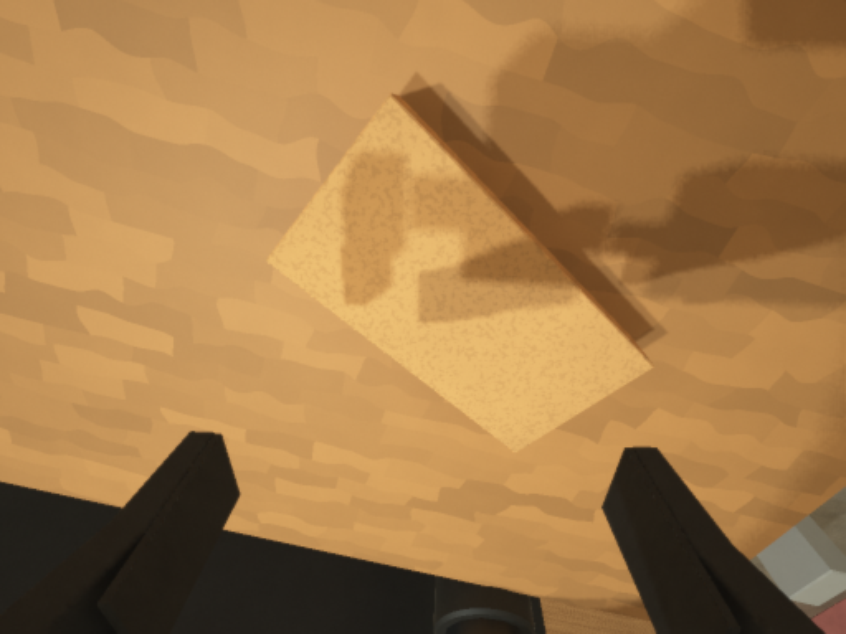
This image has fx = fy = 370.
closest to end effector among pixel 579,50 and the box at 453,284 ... the box
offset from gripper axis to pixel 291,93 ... 56 millimetres left and 92 millimetres up
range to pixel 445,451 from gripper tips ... 159 millimetres
